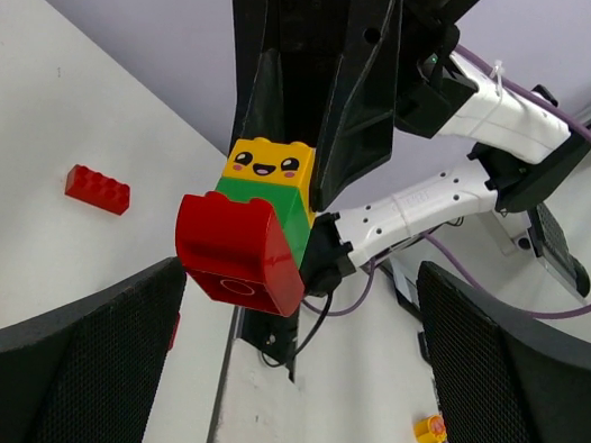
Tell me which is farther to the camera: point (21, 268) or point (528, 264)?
point (528, 264)

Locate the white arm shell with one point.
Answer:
[497, 120]

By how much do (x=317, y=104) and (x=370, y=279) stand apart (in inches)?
25.28

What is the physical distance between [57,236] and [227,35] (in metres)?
0.401

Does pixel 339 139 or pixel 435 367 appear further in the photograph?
pixel 339 139

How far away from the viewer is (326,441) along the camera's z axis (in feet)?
1.850

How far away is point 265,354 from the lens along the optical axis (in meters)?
0.546

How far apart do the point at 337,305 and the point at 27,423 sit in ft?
2.342

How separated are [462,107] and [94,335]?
359 millimetres

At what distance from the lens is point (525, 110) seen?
0.407 metres

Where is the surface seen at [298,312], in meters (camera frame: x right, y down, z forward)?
(0.005, 0.133, 0.652)

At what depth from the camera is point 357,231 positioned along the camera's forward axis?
52.2cm

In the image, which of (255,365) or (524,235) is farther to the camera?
(524,235)

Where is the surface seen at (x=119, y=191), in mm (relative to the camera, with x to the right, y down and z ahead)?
(-196, -33, 499)

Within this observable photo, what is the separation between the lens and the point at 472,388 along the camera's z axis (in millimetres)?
97

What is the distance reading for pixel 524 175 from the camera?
488 millimetres

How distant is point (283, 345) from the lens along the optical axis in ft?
1.864

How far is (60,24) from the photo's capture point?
623 millimetres
